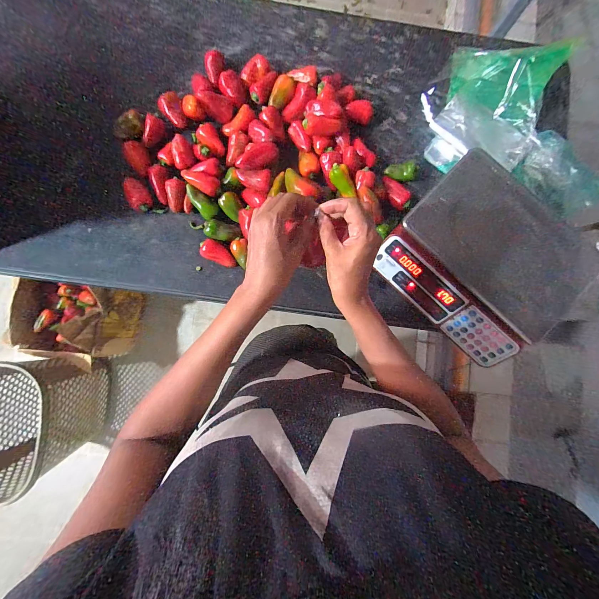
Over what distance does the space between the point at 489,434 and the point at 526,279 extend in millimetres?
630

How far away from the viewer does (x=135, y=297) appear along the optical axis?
116.5 centimetres

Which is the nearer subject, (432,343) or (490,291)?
(490,291)

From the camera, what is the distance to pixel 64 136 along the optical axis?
0.629 metres

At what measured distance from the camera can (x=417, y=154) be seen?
659mm

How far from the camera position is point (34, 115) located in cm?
60.6

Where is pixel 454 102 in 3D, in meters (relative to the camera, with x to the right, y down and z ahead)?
(0.352, -0.446, 0.625)

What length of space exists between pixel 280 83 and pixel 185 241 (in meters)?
0.415

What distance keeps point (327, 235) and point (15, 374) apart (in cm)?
135.0

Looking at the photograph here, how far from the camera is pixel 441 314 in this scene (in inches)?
23.01

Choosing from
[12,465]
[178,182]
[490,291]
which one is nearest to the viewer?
[490,291]

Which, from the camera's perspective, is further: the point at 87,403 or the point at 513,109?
the point at 87,403

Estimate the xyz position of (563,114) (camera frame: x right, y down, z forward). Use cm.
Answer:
(66.8, -46.9, 69.9)

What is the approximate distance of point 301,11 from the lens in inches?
26.54

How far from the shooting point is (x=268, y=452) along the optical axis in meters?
0.213

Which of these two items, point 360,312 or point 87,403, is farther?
point 87,403

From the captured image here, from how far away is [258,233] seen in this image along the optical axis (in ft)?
1.041

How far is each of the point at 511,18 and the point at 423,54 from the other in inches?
25.28

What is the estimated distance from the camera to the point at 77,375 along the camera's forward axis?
3.551 ft

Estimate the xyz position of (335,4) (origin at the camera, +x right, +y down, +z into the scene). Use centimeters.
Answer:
(19.1, -155.5, 145.5)

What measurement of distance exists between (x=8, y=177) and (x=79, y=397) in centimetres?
88.9

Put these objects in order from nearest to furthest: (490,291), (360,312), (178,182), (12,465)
(360,312) → (490,291) → (178,182) → (12,465)

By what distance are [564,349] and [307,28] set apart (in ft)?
3.233
